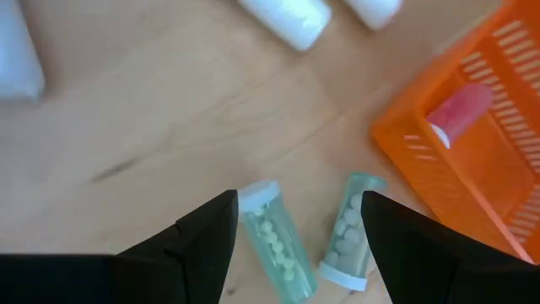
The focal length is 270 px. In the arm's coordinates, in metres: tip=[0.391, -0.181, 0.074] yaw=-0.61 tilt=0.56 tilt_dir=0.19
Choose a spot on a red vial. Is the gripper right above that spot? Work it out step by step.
Red vial: at (460, 116)
Spot straight below the gripper: (253, 192)
Gap right in the picture: about 0.162 m
Gap up in the picture: about 0.053 m
Picture right, in the arm's axes = (cos(yaw), sin(yaw)) = (cos(-0.61), sin(-0.61)) = (0.820, -0.573)
Picture up, in the arm's axes = (-sin(yaw), cos(yaw)) = (0.573, 0.820)
Move = gap right * picture right + gap up * picture up = 0.162 * (0.820, -0.573) + 0.053 * (0.573, 0.820) = (0.163, -0.049) m
New position = tip + move = (0.391, -0.181) + (0.163, -0.049) = (0.554, -0.230) m
Distance to move = sqrt(0.163^2 + (-0.049)^2) = 0.170 m
Lined up (within 0.02 m)? 0.170 >= 0.02, so no
